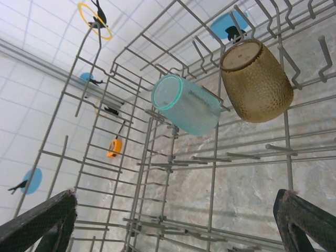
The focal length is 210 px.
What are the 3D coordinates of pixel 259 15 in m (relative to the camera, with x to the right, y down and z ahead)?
(0.173, -0.215, 0.394)

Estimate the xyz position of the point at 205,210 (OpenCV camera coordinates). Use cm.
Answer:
(5.9, 13.9, 33.8)

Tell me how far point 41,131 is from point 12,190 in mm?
197

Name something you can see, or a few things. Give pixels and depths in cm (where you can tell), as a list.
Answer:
- teal cup [186,105]: 28.4 cm
- amber cup [257,81]: 21.6 cm
- orange tape measure [114,147]

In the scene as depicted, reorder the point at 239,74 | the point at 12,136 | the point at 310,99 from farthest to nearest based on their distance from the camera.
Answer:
the point at 12,136 → the point at 310,99 → the point at 239,74

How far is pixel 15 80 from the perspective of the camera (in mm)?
666

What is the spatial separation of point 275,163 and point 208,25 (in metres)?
0.320

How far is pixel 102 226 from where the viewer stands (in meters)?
0.584

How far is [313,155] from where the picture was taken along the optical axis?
24.9 centimetres

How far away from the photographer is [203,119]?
31.1 centimetres

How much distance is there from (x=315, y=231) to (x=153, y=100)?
0.253m

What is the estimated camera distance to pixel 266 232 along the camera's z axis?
0.257 m

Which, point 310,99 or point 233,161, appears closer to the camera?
point 310,99

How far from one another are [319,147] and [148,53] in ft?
1.540

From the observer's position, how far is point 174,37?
493mm

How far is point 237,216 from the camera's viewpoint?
11.54 inches

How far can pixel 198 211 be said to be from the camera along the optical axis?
349mm

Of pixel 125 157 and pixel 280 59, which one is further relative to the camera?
pixel 125 157
